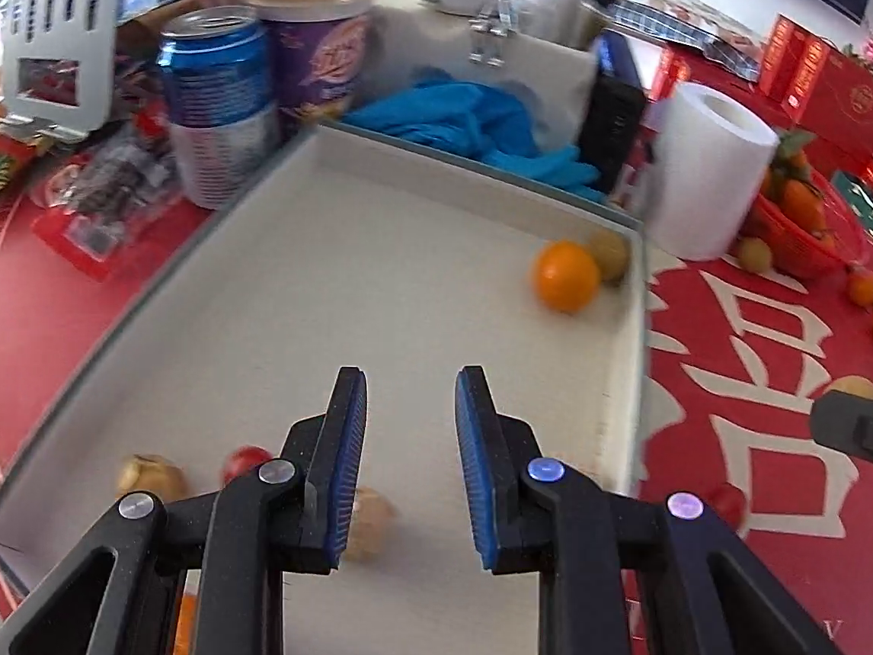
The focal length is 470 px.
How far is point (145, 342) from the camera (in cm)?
17.9
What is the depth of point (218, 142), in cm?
23.1
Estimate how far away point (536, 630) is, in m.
0.128
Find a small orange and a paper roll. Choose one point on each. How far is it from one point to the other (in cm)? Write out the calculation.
Small orange: at (565, 271), depth ≈ 21.9 cm
Paper roll: at (714, 148), depth ≈ 22.7 cm
Gap across the image ≈ 12.6 cm
Depth gap = 22.7 - 21.9 = 0.8 cm
Distance = sqrt(gap across the image^2 + depth gap^2) = sqrt(12.6^2 + 0.8^2) = 12.6 cm
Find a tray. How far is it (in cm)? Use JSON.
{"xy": [379, 255], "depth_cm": 25.0}
